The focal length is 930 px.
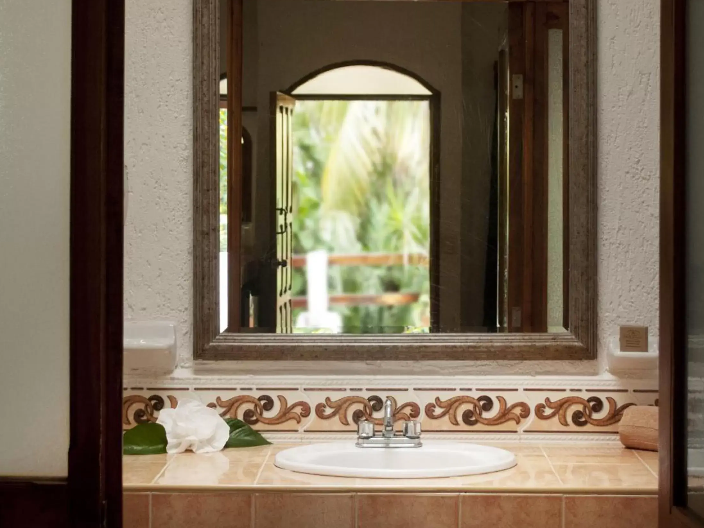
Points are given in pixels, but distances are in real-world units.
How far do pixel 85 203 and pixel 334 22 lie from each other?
1.17 meters

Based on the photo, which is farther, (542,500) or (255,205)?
(255,205)

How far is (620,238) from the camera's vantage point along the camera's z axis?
2.05 metres

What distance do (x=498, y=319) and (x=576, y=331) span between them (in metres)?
0.18

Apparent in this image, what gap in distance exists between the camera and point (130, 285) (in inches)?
82.0

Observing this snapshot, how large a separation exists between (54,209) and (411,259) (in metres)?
1.11

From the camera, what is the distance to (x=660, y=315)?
123 cm

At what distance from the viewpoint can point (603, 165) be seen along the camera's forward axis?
80.7 inches

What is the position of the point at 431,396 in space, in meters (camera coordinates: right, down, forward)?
(0.18, 0.29, 2.04)

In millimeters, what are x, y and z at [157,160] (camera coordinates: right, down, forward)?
(-431, -229, 2074)

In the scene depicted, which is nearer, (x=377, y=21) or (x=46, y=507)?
(x=46, y=507)

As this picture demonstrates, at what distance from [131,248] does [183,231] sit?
0.40 feet

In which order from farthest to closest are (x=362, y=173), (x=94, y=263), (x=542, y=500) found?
1. (x=362, y=173)
2. (x=542, y=500)
3. (x=94, y=263)

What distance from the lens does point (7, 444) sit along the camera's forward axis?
40.0 inches

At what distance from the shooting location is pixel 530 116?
2.04m

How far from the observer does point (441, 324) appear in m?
2.04

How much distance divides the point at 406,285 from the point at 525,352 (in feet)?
0.99

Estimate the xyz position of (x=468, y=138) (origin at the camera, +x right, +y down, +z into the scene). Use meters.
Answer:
(0.26, -0.28, 2.02)

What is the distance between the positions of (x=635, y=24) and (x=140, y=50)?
1.11m

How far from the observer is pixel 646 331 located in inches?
79.4

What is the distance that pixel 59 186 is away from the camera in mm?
1004

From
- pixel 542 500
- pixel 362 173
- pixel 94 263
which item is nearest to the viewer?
pixel 94 263

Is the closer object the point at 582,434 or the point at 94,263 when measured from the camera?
the point at 94,263
